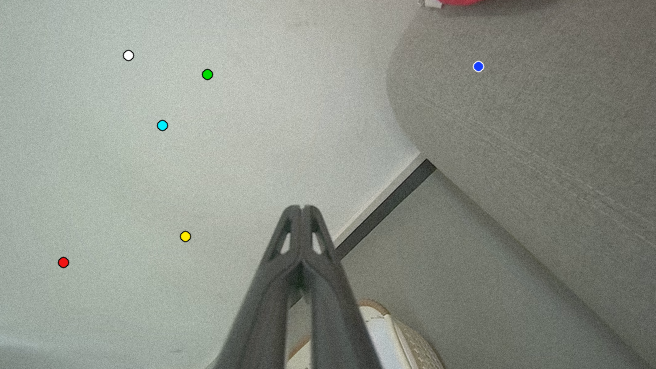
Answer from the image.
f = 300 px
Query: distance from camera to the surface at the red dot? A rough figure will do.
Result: Close to 24 inches.
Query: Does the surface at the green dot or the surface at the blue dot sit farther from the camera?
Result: the surface at the green dot
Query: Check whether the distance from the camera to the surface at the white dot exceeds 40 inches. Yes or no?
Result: no
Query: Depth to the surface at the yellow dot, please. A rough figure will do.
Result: Close to 26 inches.
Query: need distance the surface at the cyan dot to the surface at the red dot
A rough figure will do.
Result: They're about 17 inches apart.
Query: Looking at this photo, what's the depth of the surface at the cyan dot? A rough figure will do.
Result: I'd say 21 inches.
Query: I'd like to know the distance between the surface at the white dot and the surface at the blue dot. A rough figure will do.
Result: Roughly 20 inches.
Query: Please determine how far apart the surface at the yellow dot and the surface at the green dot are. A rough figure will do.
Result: About 14 inches apart.
